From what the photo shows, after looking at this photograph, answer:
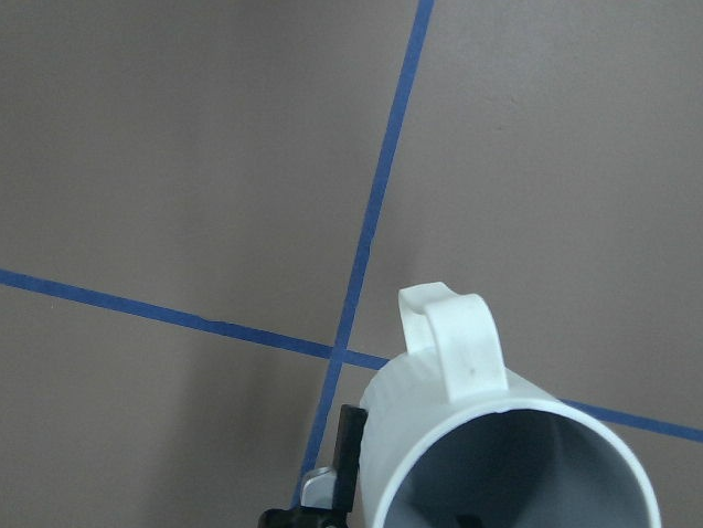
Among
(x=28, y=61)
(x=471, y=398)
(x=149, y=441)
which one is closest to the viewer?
(x=471, y=398)

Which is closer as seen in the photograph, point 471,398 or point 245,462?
point 471,398

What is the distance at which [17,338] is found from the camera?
0.35 metres

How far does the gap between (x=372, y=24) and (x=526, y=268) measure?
20.4 centimetres

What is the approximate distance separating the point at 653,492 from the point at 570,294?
18.3 centimetres

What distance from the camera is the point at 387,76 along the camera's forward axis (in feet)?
1.16

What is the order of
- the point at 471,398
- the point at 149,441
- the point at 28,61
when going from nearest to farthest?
the point at 471,398
the point at 28,61
the point at 149,441

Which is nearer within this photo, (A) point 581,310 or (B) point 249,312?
(B) point 249,312

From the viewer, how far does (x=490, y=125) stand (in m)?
0.36

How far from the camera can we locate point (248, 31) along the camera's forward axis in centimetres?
34.1

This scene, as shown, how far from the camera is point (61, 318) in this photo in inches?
13.80

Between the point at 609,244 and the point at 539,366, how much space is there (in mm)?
105

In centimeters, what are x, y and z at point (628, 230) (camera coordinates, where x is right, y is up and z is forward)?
(20.7, 2.5, 38.4)

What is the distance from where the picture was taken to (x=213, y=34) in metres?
0.34

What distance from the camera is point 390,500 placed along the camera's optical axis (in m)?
0.15

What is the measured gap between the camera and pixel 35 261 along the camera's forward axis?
0.34m

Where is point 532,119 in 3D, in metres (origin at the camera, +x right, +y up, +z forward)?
(0.129, 0.103, 0.367)

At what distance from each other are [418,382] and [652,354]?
0.989 ft

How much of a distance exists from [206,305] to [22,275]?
0.403 feet

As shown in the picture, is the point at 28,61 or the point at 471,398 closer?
the point at 471,398

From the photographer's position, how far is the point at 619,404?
400 mm

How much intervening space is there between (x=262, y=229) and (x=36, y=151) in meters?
0.15

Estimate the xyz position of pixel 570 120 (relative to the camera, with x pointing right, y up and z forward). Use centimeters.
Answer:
(15.7, 10.3, 37.0)
